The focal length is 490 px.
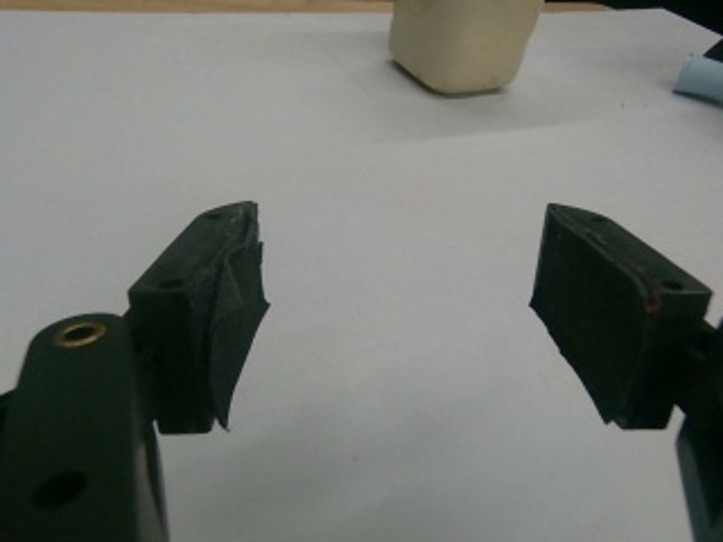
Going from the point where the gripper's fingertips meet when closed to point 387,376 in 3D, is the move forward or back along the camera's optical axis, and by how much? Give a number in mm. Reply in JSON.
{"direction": "forward", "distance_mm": 63}

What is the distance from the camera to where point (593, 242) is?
89mm

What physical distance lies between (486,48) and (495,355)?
0.230m

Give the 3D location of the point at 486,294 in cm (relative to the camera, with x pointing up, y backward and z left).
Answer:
(-1.0, -20.7, -5.3)

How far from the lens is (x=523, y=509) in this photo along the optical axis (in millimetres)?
142

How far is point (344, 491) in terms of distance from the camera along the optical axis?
14.0 centimetres

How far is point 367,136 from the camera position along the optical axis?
291 millimetres

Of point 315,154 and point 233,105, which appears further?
point 233,105

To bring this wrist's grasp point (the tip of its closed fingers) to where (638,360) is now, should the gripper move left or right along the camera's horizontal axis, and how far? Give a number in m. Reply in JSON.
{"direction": "right", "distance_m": 0.036}

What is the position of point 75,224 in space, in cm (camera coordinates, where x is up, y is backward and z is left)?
(1.9, -20.3, 11.7)

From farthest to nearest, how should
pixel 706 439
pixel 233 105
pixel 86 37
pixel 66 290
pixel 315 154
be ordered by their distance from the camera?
pixel 86 37, pixel 233 105, pixel 315 154, pixel 66 290, pixel 706 439

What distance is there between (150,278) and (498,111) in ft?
1.039

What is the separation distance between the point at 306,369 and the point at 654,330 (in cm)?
11.6

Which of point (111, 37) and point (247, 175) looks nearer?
point (247, 175)

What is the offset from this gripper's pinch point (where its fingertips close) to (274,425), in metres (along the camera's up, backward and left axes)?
(-0.052, -0.044, 0.035)

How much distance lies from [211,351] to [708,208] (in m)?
0.314

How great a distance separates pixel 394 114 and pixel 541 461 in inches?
9.16

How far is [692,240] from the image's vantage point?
26.0cm

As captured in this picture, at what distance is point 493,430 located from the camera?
0.526ft

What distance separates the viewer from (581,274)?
92 mm

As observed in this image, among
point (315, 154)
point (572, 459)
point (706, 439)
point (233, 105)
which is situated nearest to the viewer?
point (706, 439)

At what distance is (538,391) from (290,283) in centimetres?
10.2

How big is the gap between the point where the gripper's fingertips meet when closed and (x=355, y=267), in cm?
10.1

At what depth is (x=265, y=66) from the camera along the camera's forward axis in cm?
34.2

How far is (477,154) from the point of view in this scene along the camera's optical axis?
29.5 cm

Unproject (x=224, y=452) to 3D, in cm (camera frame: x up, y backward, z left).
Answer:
(-5.3, -14.3, 4.0)

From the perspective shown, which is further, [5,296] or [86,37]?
[86,37]
